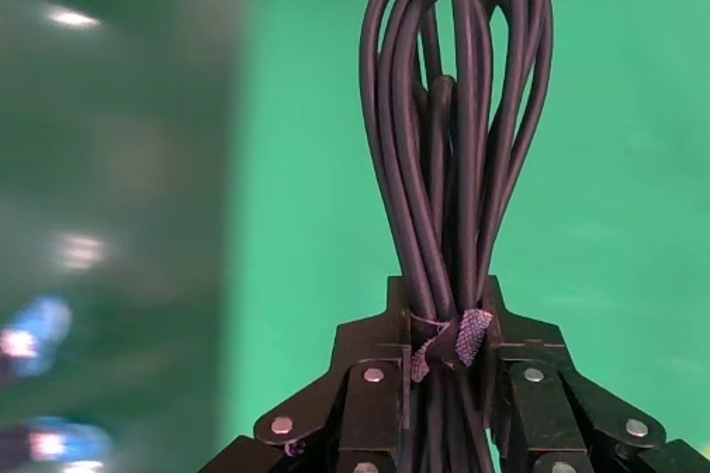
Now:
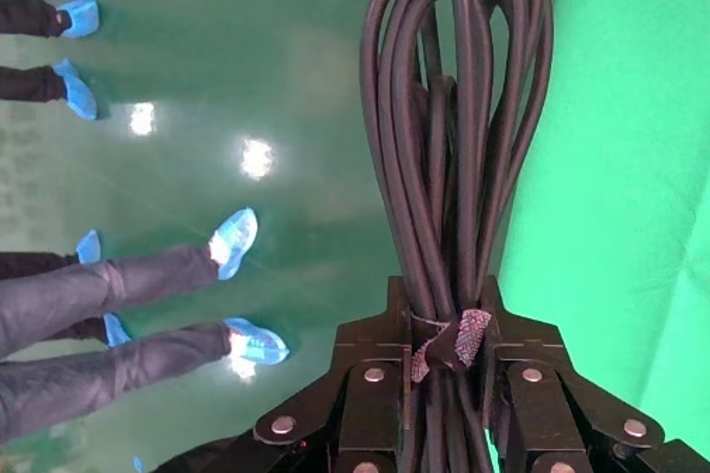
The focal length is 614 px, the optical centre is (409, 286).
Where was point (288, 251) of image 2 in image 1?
[104, 339]
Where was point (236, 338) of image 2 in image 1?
[48, 438]
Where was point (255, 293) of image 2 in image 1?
[66, 387]
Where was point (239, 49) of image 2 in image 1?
[33, 136]
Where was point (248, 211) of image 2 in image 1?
[58, 302]
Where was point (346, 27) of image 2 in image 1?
[143, 109]
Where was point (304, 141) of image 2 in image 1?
[109, 223]
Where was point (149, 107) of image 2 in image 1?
out of view
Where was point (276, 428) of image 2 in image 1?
on the gripper
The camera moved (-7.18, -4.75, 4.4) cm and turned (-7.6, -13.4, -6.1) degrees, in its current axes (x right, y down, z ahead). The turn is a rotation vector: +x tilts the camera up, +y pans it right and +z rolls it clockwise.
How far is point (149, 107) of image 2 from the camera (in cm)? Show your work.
Same point in image 1: out of view, so can't triangulate
Estimated depth ≈ 185.3 cm
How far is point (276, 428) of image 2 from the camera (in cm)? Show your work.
Same point in image 1: it moves with the camera, so can't triangulate
Estimated depth ≈ 10.8 cm
